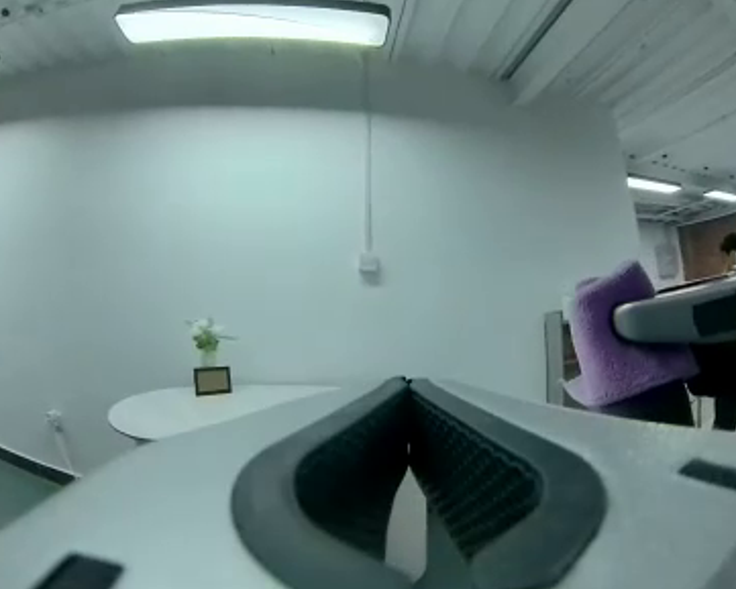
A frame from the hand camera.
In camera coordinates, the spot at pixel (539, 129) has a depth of 1.63 metres.
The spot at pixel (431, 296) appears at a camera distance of 1.54 metres.
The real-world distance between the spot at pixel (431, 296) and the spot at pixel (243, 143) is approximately 1.27 metres.
